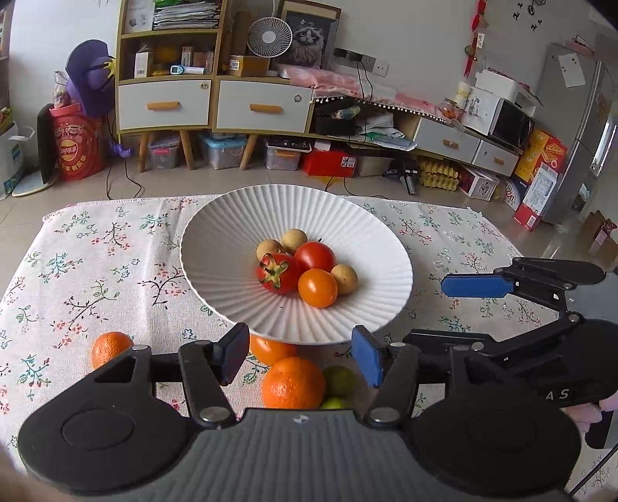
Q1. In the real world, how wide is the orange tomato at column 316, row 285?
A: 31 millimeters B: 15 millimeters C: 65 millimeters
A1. A: 31 millimeters

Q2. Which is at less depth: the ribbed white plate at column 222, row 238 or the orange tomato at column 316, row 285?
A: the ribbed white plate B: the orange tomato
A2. B: the orange tomato

